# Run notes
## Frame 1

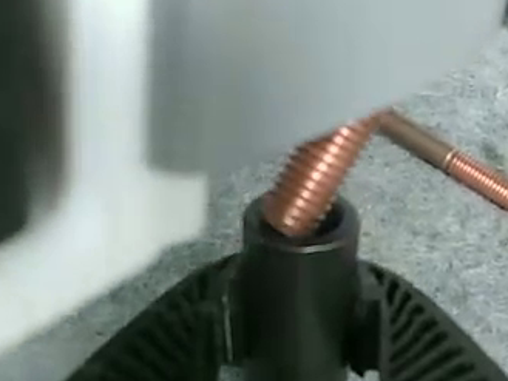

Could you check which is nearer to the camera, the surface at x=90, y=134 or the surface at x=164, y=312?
The surface at x=90, y=134
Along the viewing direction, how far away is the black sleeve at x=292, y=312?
4.4 inches
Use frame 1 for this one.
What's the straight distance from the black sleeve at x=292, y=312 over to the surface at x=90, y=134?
2.5 inches
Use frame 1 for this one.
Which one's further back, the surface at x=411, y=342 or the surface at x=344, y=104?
The surface at x=411, y=342
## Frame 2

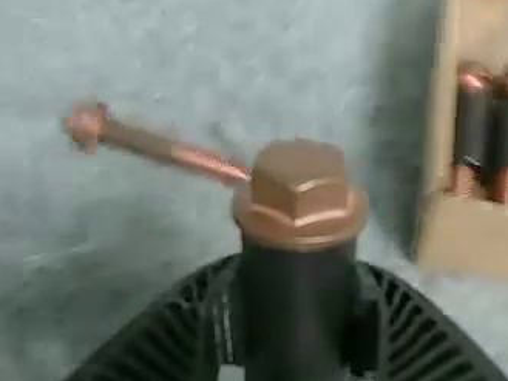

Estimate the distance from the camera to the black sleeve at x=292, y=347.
4.4 inches
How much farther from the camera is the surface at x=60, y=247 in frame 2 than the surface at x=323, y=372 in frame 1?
5.9 inches
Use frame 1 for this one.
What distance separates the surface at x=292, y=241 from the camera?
4.2 inches
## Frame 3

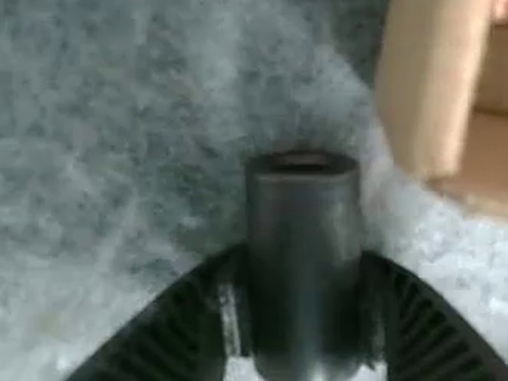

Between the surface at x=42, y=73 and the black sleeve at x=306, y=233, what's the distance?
1.7 inches
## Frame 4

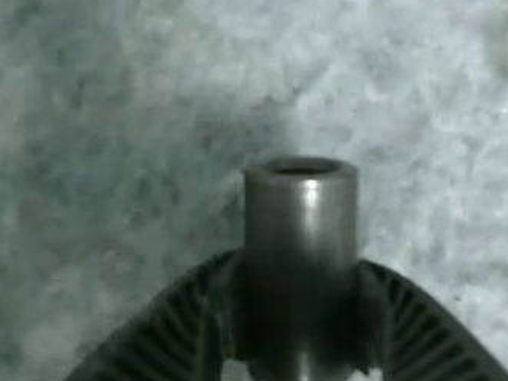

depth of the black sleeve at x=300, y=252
4.3 inches
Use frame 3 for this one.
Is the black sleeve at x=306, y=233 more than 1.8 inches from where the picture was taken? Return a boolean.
True
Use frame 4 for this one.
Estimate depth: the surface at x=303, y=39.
5.7 inches
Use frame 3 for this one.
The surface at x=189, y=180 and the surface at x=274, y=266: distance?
0.7 inches
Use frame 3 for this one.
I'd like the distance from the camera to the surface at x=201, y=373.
3.8 inches
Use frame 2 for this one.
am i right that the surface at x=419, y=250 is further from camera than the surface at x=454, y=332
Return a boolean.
True
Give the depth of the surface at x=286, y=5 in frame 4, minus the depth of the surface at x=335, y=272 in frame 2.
1.5 inches
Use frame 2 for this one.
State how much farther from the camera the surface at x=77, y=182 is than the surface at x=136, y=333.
7.2 inches
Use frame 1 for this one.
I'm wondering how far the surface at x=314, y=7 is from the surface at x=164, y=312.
2.4 inches
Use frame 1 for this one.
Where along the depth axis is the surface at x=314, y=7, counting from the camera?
2.4 inches
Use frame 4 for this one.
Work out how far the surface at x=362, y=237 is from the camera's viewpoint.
5.4 inches
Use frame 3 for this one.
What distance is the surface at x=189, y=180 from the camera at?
4.0 inches
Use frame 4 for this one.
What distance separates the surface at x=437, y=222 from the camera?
5.4 inches
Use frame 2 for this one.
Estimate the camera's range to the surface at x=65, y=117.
12.2 inches
